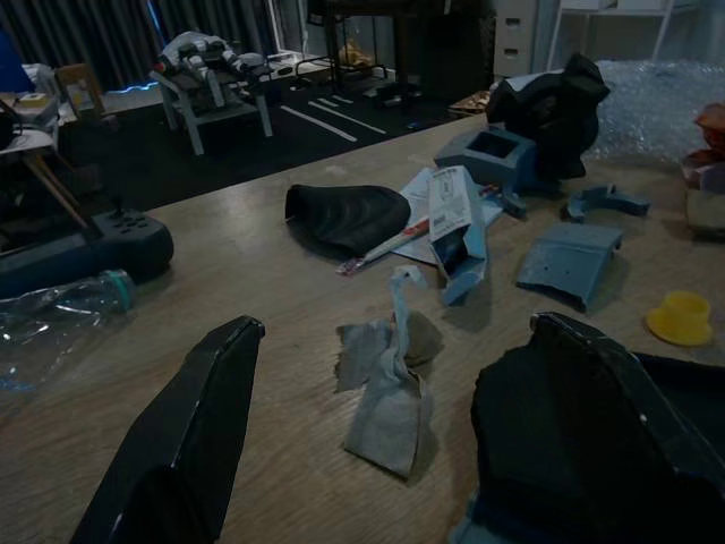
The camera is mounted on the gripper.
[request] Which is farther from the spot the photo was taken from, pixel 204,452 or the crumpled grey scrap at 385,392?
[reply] the crumpled grey scrap at 385,392
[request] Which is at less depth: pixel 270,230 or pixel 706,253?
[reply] pixel 706,253
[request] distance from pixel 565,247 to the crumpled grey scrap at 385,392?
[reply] 6.5 in
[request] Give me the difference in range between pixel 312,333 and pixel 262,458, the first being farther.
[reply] 2.8 in
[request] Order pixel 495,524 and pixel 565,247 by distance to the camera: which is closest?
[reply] pixel 495,524
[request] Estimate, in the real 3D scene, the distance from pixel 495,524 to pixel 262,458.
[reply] 4.2 in
